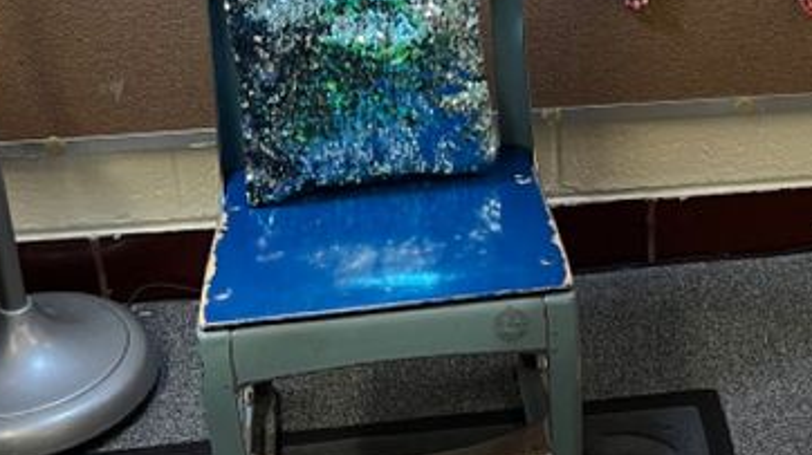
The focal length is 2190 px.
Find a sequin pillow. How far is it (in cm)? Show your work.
Position in the image: (360, 72)
Opposite edges: (238, 88), (483, 57)
Span in pixels = sqrt((483 - 238)^2 + (88 - 57)^2) = 247 px
True span ≈ 21.5 cm
Distance = focal length * true span / span in pixels = 2190 * 21.5 / 247 = 190.6 cm
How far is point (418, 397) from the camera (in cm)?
217.6
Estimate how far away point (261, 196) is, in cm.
191.6
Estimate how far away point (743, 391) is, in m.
2.186
